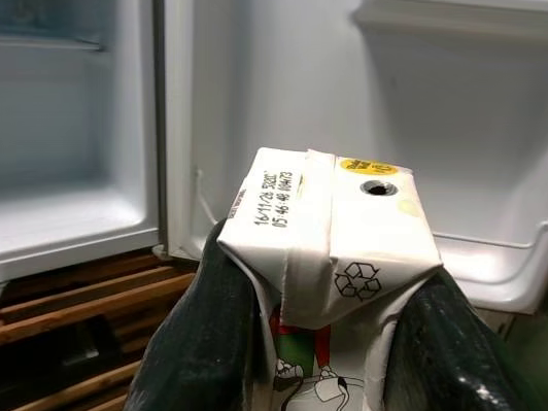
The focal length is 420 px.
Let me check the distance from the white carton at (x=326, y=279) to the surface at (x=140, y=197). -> 0.470 metres
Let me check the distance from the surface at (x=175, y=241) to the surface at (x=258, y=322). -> 0.413 metres
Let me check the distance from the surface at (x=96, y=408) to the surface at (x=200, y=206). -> 0.325 metres
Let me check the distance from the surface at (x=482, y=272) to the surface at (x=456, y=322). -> 0.340 metres
